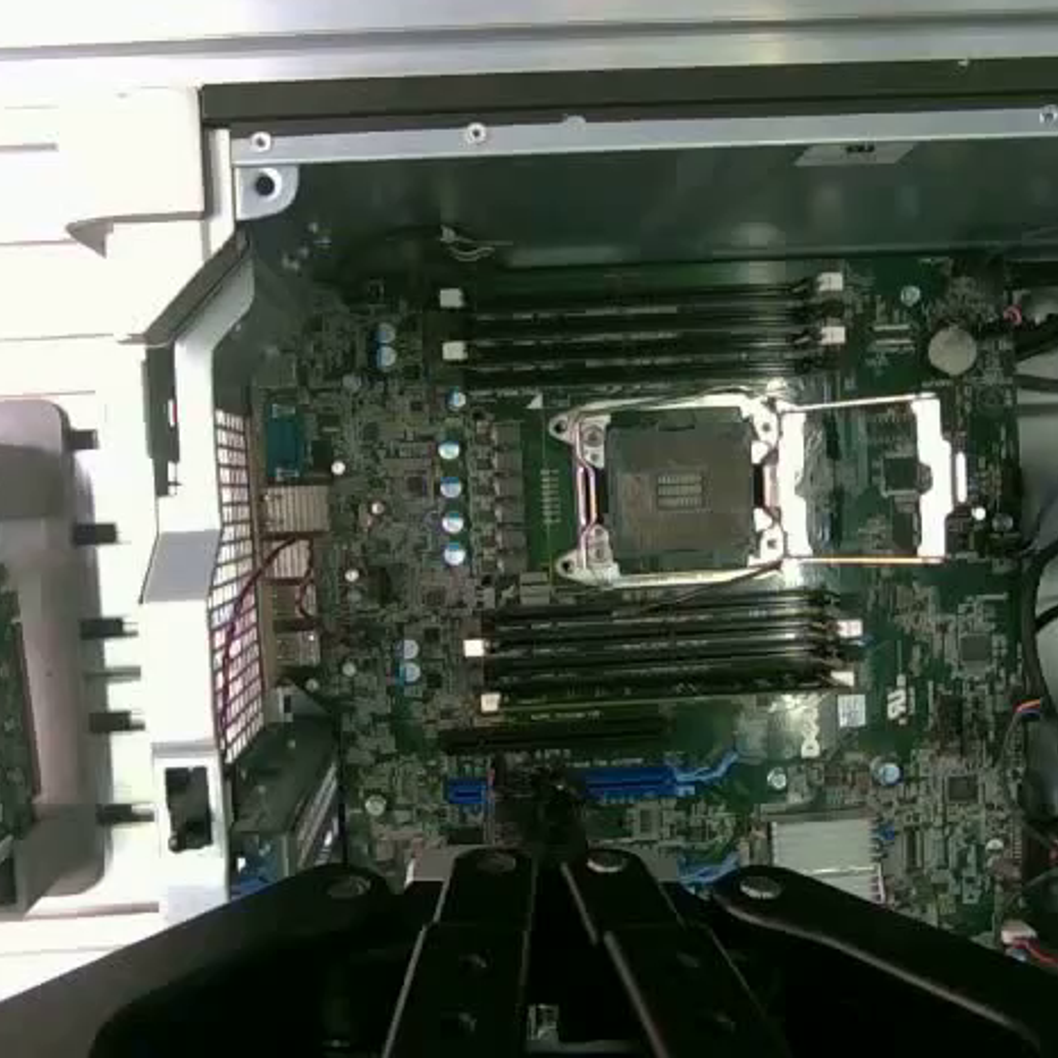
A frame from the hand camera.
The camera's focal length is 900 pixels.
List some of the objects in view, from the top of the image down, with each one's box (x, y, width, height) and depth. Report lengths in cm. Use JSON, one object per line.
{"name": "green computer motherboard", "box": [254, 259, 768, 676], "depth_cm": 36.1}
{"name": "black RAM slot", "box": [463, 350, 357, 43], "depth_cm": 35.8}
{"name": "black RAM slot", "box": [499, 674, 334, 43], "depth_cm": 36.0}
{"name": "black RAM slot", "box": [438, 715, 229, 41], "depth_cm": 36.2}

